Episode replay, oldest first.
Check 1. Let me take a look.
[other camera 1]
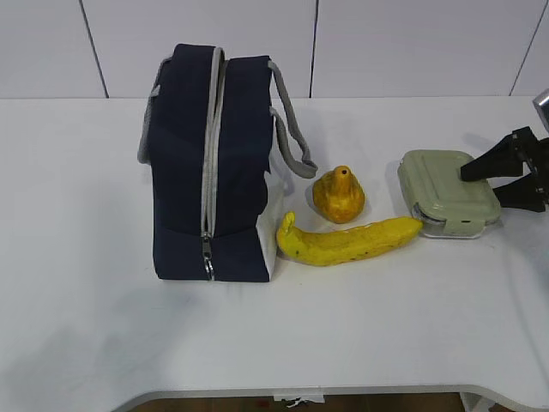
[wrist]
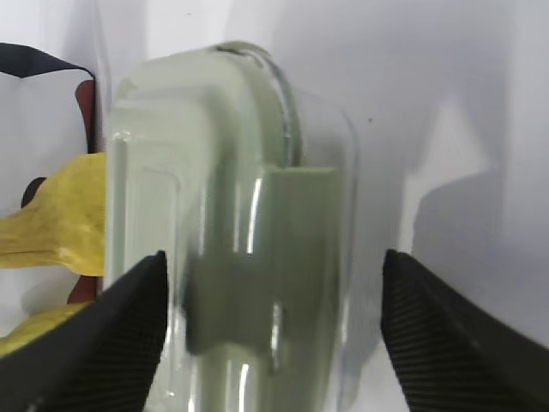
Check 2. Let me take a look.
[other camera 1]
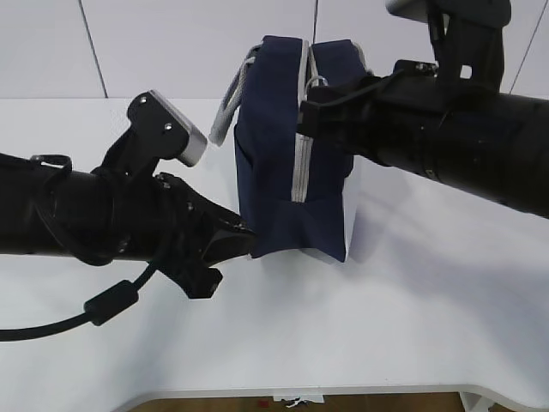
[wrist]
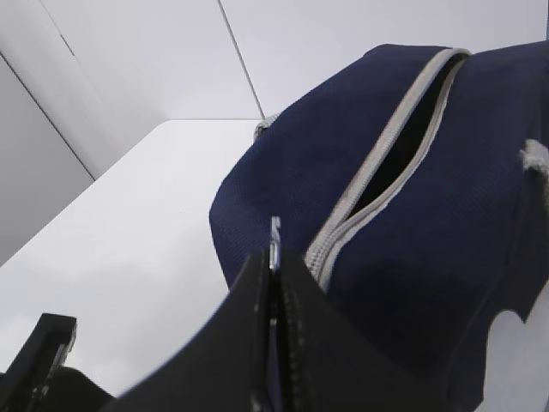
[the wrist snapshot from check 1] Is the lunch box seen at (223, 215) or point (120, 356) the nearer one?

Point (120, 356).

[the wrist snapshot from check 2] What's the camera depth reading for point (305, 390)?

Roughly 6.0 cm.

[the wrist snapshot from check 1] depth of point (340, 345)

Roughly 15.4 cm.

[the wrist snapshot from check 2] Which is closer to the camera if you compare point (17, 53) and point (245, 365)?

Point (245, 365).

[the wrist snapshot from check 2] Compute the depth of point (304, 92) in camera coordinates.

Roughly 65.4 cm.

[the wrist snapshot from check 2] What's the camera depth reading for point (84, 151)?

Roughly 112.4 cm.

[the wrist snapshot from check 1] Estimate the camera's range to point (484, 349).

Roughly 7.2 cm.

